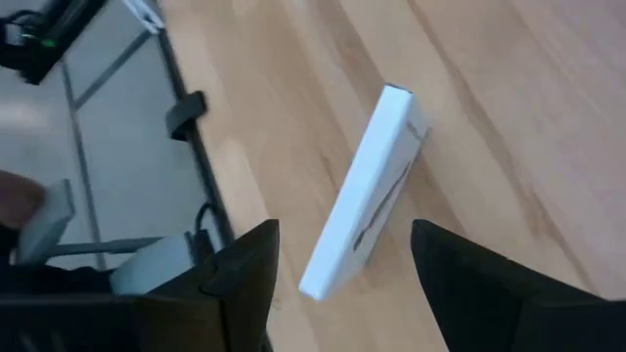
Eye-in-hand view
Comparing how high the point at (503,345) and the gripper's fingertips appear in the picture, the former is lower.
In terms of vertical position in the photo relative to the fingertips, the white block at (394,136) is further up.
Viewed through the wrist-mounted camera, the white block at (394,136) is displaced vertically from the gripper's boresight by 2.1 centimetres up.
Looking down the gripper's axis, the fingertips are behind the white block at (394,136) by 5.5 centimetres.
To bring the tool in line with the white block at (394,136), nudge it right.
